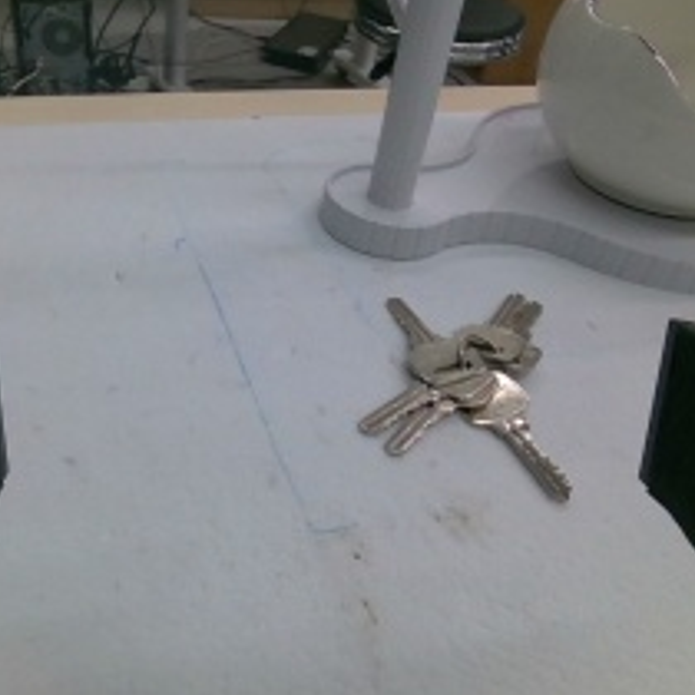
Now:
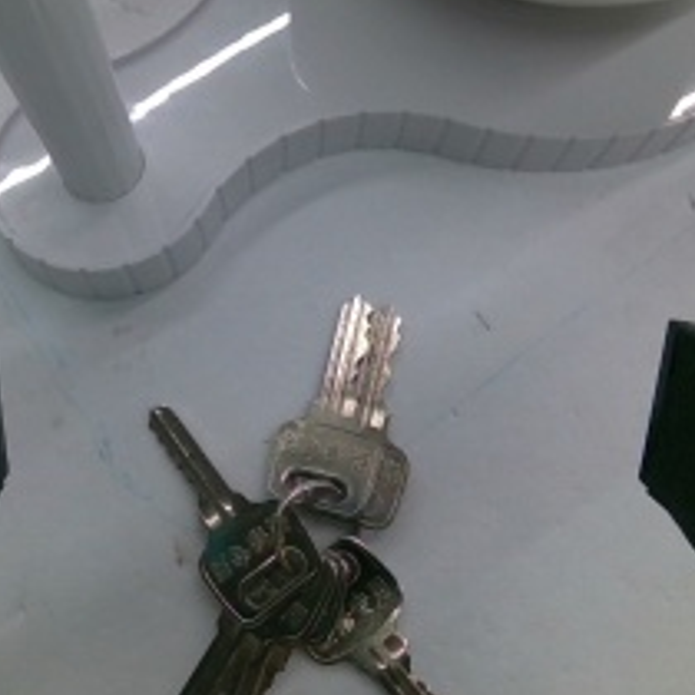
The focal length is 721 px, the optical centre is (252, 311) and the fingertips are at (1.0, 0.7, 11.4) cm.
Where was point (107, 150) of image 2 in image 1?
[402, 182]
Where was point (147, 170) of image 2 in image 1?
[413, 205]
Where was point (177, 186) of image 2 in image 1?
[429, 214]
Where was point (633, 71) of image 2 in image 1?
[694, 248]
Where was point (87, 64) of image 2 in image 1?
[416, 138]
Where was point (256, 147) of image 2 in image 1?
[475, 209]
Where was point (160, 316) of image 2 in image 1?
[401, 270]
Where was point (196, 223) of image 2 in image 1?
[437, 225]
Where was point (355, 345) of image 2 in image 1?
[515, 307]
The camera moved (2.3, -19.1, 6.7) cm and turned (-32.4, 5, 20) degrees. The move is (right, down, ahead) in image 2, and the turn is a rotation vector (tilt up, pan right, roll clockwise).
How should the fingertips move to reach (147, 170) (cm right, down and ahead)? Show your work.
In image 1: (413, 205)
Lens distortion: small
With the camera's turn undone = (413, 205) rotated by (32.4, -5, -20) degrees = (242, -356)
Parallax in y = -356 - 170 = -526 px
Pixels from centre = -356 - 311 = -667 px
Depth = (focal length * move down - pixels from centre * move ahead) / parallax = (721 * (-19.1) - (-667) * 6.7) / (-526) = (-13771.1 - (-4468.9)) / (-526) = -9302.2 / (-526) = 17.7 cm
Right of the camera = (x - centre x) * depth / focal length = (147 - 252) * 17.7 / 721 = -2.6 cm
Down from the camera = (y - centre y) * depth / focal length = (170 - 311) * 17.7 / 721 = -3.5 cm
From the fingertips = (right, down, depth) - fingertips = (-2.6, -3.5, 17.7) - (1.0, 0.7, 11.4) = (-3.6, -4.2, 6.3) cm
Between the fingers? no
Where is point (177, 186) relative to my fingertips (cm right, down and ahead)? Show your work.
In image 1: (429, 214)
Lens distortion: small
With the camera's turn undone = (429, 214) rotated by (32.4, -5, -20) degrees = (265, -348)
Parallax in y = -348 - 186 = -534 px
Pixels from centre = -348 - 311 = -659 px
Depth = (focal length * move down - pixels from centre * move ahead) / parallax = (721 * (-19.1) - (-659) * 6.7) / (-534) = (-13771.1 - (-4415.3)) / (-534) = -9355.8 / (-534) = 17.5 cm
Right of the camera = (x - centre x) * depth / focal length = (177 - 252) * 17.5 / 721 = -1.8 cm
Down from the camera = (y - centre y) * depth / focal length = (186 - 311) * 17.5 / 721 = -3.0 cm
From the fingertips = (right, down, depth) - fingertips = (-1.8, -3.0, 17.5) - (1.0, 0.7, 11.4) = (-2.8, -3.7, 6.1) cm
Between the fingers? no
